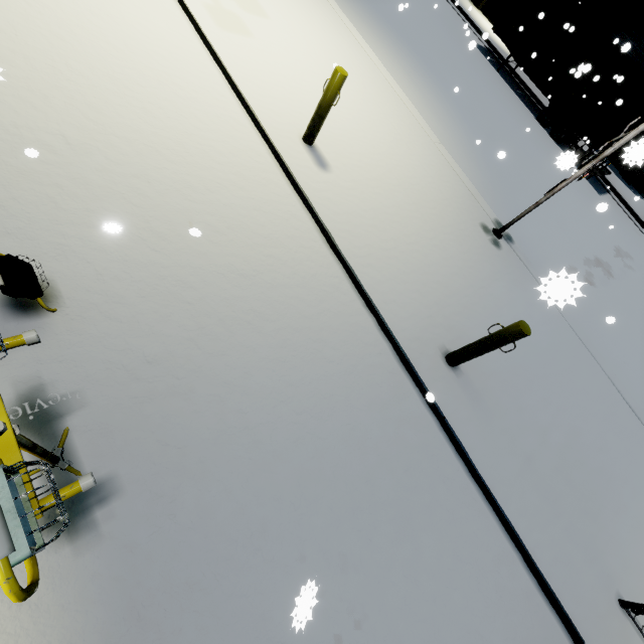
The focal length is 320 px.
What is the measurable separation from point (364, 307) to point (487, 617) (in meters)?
3.73

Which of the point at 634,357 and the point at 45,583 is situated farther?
the point at 634,357

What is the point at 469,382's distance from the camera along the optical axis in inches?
185

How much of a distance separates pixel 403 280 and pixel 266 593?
4.13 meters

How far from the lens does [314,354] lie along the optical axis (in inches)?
151

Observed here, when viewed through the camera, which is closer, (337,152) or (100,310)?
(100,310)

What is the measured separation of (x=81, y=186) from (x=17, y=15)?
9.00 feet

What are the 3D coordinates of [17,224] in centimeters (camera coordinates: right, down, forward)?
(-279, -89, 295)

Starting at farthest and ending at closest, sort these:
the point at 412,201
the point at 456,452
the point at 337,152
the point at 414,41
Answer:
the point at 414,41, the point at 412,201, the point at 337,152, the point at 456,452

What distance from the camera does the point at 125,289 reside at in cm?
315

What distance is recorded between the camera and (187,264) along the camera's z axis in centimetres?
359

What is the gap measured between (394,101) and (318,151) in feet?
13.7

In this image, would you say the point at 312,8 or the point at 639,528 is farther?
the point at 312,8

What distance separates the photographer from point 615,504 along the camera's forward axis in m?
5.07

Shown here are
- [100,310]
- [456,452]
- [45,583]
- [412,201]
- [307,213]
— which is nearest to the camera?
[45,583]

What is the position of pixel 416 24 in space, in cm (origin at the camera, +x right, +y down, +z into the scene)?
(400, -1265, 1370)

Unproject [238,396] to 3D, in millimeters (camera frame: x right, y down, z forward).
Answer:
(-827, 747, 3207)

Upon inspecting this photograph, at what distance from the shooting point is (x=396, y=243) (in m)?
5.42

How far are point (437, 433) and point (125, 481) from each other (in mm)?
3474

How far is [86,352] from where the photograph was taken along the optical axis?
276cm

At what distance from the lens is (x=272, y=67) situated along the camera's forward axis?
19.8 feet

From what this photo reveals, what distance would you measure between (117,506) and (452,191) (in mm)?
7983

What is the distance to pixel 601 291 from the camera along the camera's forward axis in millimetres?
9875
